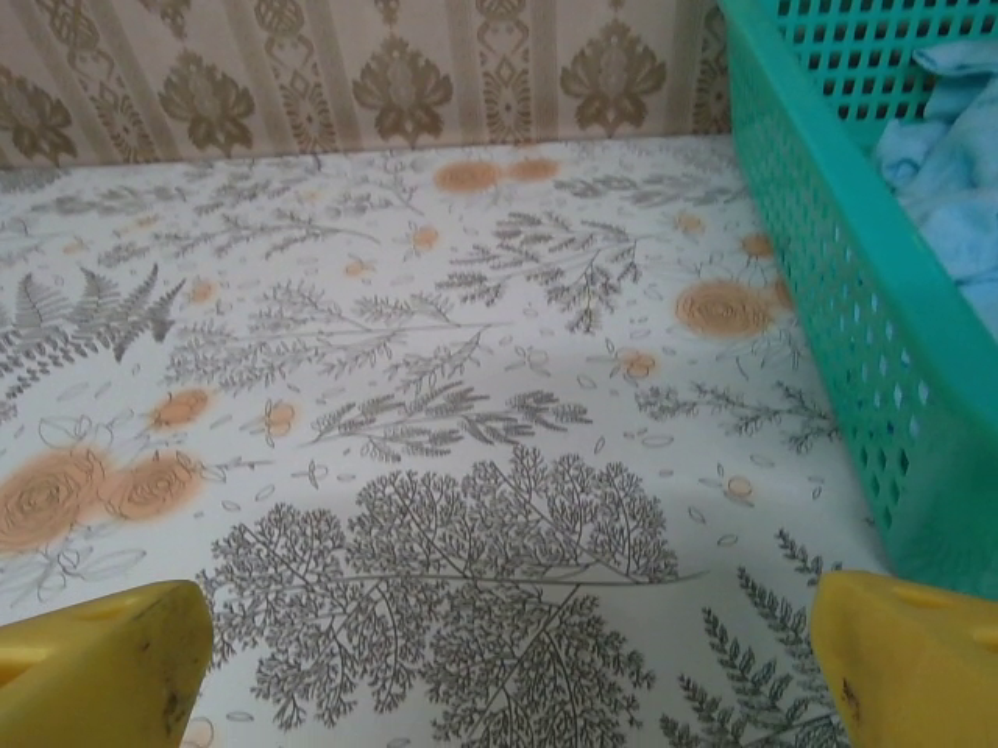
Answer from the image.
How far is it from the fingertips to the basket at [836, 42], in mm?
Around 363 millimetres.

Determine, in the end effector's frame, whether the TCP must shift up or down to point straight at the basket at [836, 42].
Up.

